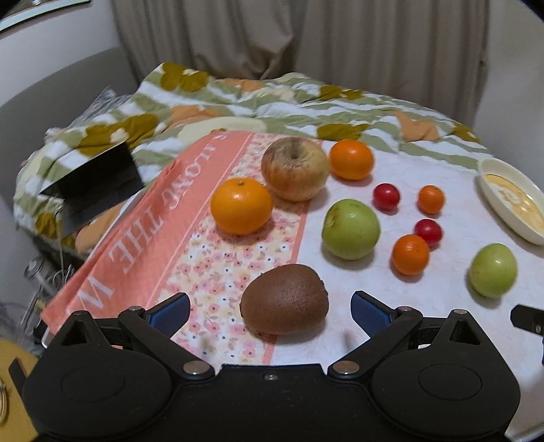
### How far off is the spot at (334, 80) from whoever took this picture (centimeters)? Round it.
122 cm

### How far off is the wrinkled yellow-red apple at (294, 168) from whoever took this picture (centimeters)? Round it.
24 cm

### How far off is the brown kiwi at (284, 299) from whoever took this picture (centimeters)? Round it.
17 cm

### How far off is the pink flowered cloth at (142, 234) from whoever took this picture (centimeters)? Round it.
23 cm

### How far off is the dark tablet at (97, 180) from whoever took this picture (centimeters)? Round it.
62 cm

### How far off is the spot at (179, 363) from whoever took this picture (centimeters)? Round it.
6 cm

